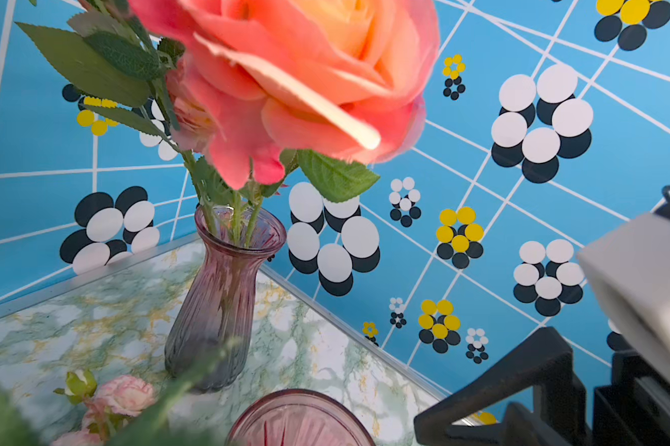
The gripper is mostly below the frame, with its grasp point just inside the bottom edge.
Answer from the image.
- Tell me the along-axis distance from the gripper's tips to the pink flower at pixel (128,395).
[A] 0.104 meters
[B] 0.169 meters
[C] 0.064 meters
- [B]
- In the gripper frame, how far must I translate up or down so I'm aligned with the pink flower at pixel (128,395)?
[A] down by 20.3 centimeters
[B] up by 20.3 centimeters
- [A]
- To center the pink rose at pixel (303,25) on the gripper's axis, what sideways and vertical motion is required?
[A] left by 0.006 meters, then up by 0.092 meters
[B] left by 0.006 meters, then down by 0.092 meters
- [A]
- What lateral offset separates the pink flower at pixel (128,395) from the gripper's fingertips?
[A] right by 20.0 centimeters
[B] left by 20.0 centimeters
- [B]
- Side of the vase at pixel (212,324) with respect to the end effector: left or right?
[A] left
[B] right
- [A]
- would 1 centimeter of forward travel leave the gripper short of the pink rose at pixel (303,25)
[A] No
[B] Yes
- [B]
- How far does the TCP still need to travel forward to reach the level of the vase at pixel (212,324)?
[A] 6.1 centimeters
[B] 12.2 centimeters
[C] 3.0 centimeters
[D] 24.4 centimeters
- [D]
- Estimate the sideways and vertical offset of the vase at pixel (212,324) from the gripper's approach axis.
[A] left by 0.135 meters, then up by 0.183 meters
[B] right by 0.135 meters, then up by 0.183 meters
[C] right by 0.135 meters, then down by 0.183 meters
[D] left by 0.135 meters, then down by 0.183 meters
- [D]
